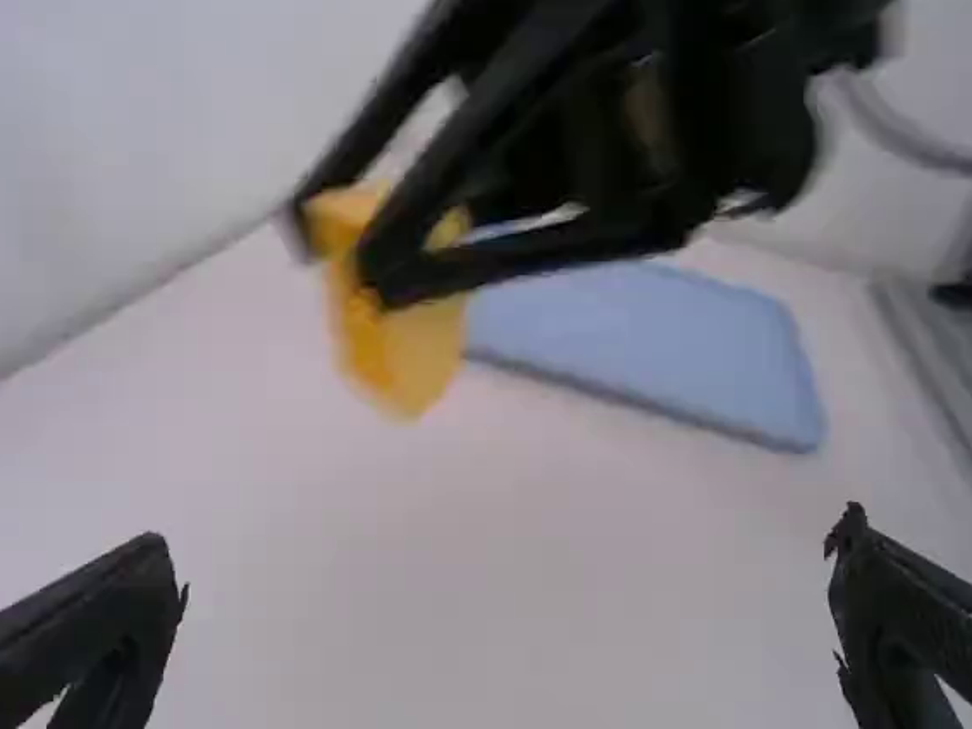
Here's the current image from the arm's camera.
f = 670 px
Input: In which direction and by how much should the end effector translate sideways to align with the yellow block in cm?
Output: 2.4 centimetres to the left.
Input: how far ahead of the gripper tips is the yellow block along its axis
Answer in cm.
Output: Roughly 7.5 centimetres.
